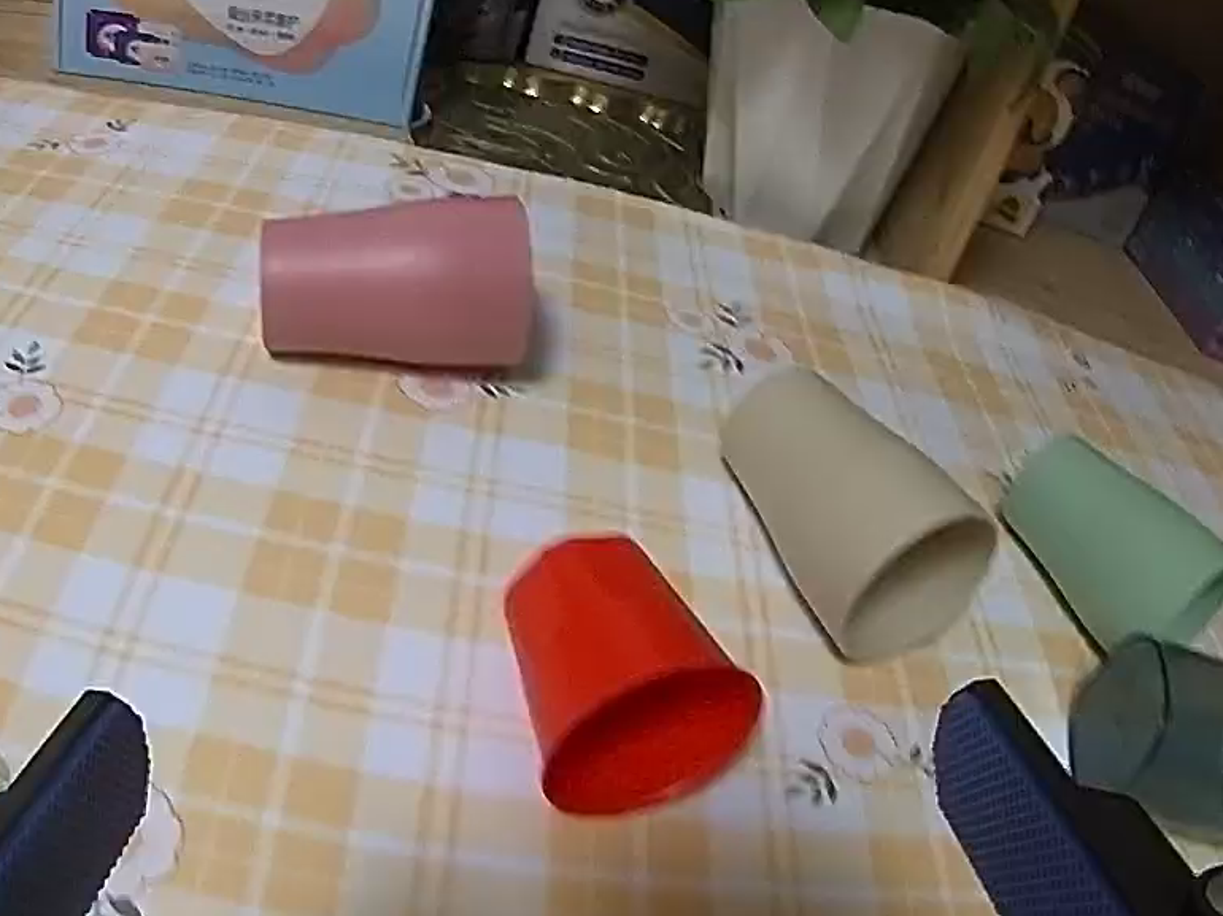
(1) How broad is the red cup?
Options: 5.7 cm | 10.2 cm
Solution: 5.7 cm
